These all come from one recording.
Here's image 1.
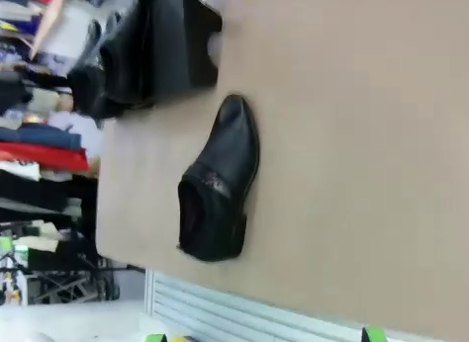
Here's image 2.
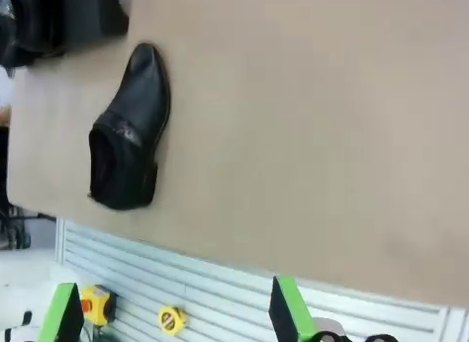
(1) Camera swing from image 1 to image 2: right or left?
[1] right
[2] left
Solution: [1]
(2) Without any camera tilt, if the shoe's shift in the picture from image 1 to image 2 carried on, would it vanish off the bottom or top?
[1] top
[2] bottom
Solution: [1]
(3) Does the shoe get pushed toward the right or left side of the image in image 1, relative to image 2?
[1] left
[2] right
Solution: [2]
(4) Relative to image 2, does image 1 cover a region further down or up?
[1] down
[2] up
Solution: [2]
